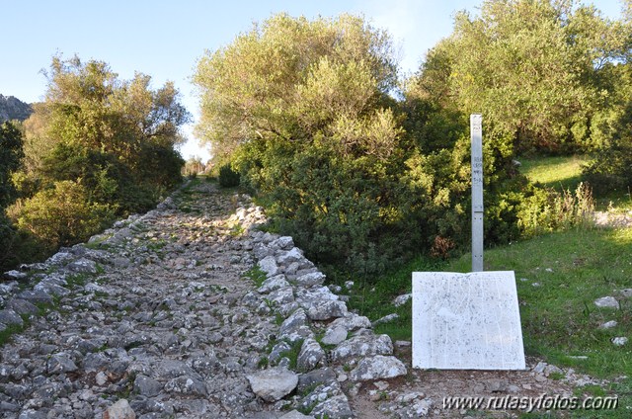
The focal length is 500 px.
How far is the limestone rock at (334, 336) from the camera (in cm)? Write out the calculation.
Edges: (321, 341), (347, 331)
Real size ≈ 34.7 cm
Apparent size = sqrt((347 - 321)^2 + (341 - 331)^2) = 28 px
Depth = focal length * real size / apparent size = 500 * 34.7 / 28 = 619.6 cm
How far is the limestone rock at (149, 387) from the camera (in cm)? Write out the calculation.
Edges: (134, 380), (161, 390)
Real size ≈ 28.6 cm
Apparent size = sqrt((161 - 134)^2 + (390 - 380)^2) = 29 px
Depth = focal length * real size / apparent size = 500 * 28.6 / 29 = 493.1 cm
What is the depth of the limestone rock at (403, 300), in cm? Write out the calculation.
Edges: (392, 303), (411, 296)
Real size ≈ 36.6 cm
Apparent size = sqrt((411 - 392)^2 + (303 - 296)^2) = 20 px
Depth = focal length * real size / apparent size = 500 * 36.6 / 20 = 915.0 cm
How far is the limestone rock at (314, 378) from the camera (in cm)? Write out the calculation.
Edges: (297, 386), (335, 372)
Real size ≈ 41.9 cm
Apparent size = sqrt((335 - 297)^2 + (386 - 372)^2) = 40 px
Depth = focal length * real size / apparent size = 500 * 41.9 / 40 = 523.8 cm
